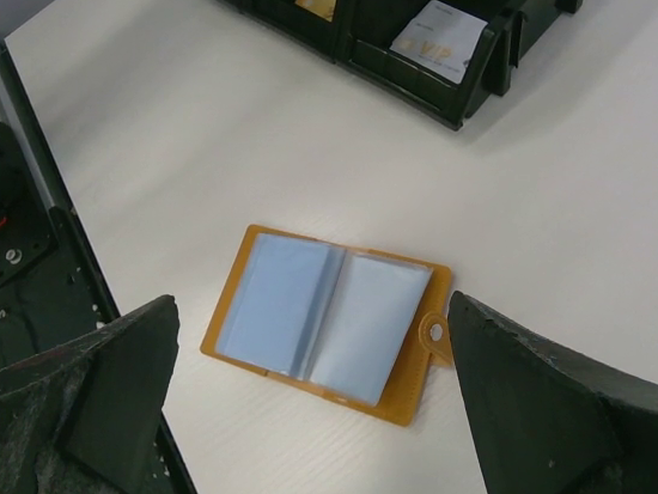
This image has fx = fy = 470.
Is the point at (308, 134) more remote from the camera than the point at (317, 337)? yes
distance camera the point at (236, 124)
[cm] A rough figure will do. Digits only. 42
Is the point at (42, 441) more remote from the camera than the point at (218, 166)? no
Camera-to-point at (30, 334) range? [cm] A rough figure will do. Digits only. 39
Estimate the distance between the camera and the point at (535, 347). [cm] A rough figure will do. Digits only. 10
